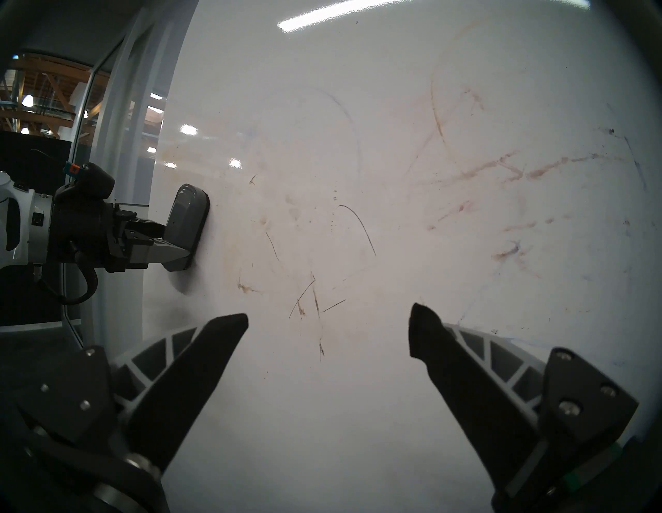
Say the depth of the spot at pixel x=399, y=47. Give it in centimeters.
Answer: 21.0 cm
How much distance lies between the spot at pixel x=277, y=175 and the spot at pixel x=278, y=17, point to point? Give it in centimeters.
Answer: 22.1 cm
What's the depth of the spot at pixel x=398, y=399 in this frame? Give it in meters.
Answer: 0.210 m
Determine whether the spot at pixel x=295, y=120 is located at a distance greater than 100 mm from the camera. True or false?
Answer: true
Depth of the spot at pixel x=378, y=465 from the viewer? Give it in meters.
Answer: 0.215 m
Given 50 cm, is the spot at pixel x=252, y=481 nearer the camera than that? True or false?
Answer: true
